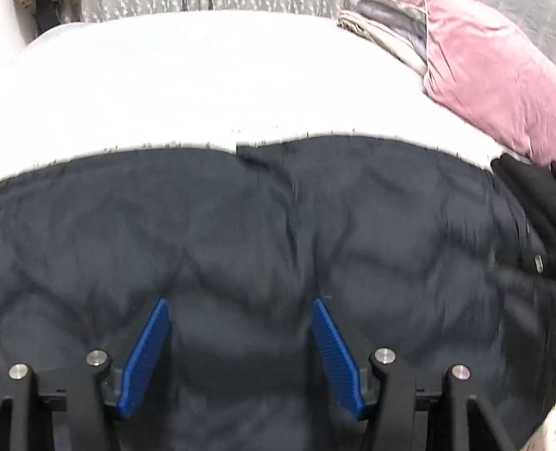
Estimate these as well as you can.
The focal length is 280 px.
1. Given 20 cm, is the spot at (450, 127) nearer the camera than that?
no
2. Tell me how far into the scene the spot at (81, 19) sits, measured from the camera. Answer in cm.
138.9 cm
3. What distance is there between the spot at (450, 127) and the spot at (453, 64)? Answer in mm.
191 mm
